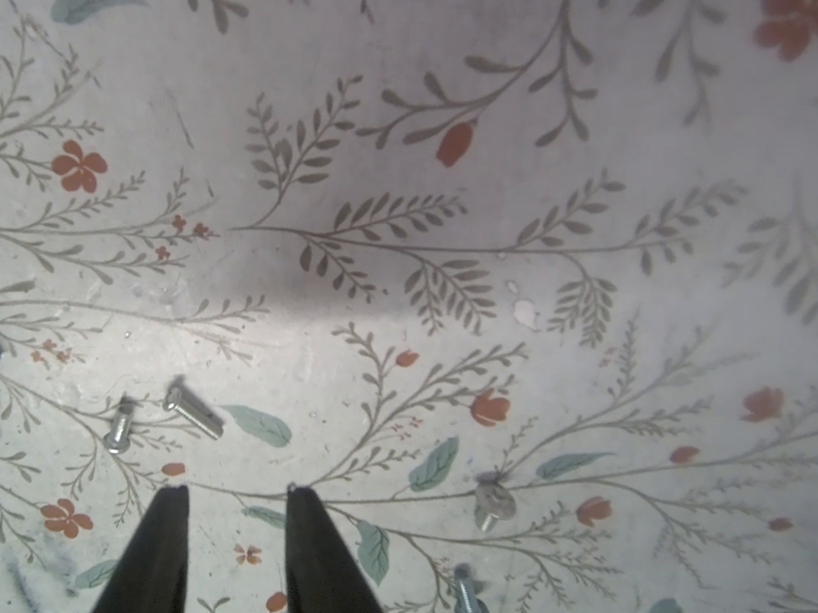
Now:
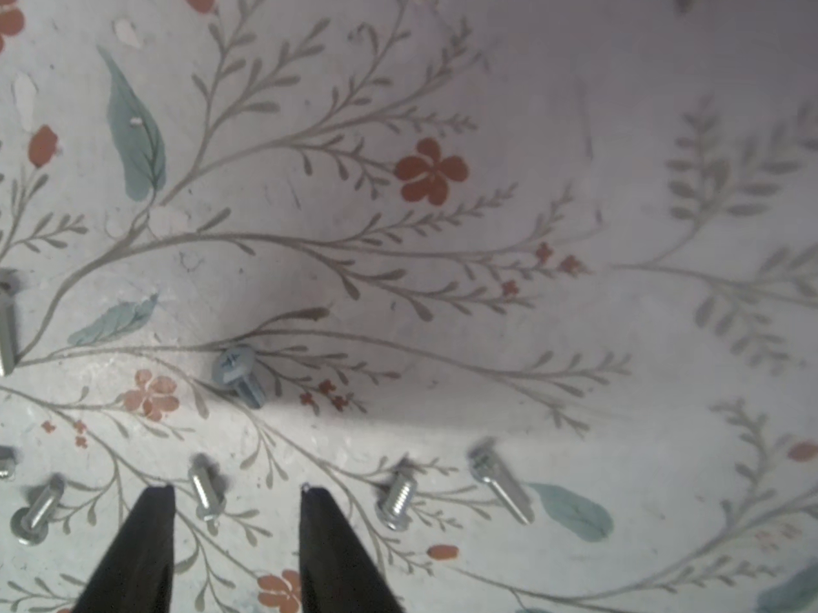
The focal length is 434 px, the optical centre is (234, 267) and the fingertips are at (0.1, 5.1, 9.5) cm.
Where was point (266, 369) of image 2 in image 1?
out of view
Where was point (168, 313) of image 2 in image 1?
out of view
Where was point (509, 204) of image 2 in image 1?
[143, 187]
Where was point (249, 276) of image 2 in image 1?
out of view
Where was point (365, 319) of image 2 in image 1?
[63, 287]
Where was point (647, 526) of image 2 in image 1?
[316, 430]
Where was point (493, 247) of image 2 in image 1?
[142, 222]
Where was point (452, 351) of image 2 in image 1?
[135, 307]
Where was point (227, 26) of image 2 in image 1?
out of view
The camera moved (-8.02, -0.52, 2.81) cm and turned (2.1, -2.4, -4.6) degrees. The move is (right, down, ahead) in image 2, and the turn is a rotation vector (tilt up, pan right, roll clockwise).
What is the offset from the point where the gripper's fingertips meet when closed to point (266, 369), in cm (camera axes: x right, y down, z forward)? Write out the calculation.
Same point in image 1: out of view, so can't triangulate
Estimated depth: about 11.5 cm
Right of the camera: about 0.9 cm
Down from the camera: about 2.5 cm
Offset = (right, down, depth) - fingertips = (0.9, 2.5, 11.5) - (0.1, 5.1, 9.5) = (0.8, -2.6, 2.0) cm
If I closed now, would that point be between the fingertips? no
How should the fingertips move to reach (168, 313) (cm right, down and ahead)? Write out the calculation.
Same point in image 1: out of view, so can't triangulate
Estimated depth: about 11.4 cm
Right of the camera = (x - centre x) * depth / focal length = (168 - 234) * 11.4 / 434 = -1.7 cm
Down from the camera = (y - centre y) * depth / focal length = (313 - 267) * 11.4 / 434 = 1.2 cm
Offset = (right, down, depth) - fingertips = (-1.7, 1.2, 11.4) - (0.1, 5.1, 9.5) = (-1.8, -3.9, 1.9) cm
If I closed now, would that point be between the fingertips? no
